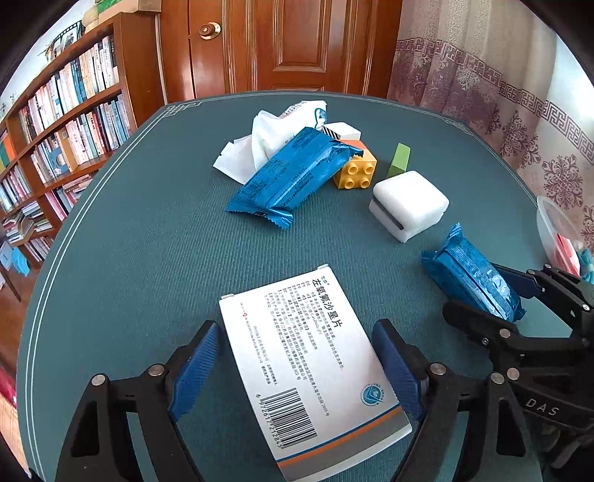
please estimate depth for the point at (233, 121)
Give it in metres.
0.29 metres

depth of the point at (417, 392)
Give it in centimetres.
6 centimetres

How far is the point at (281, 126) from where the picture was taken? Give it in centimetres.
17 centimetres

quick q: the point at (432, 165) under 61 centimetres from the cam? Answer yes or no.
yes

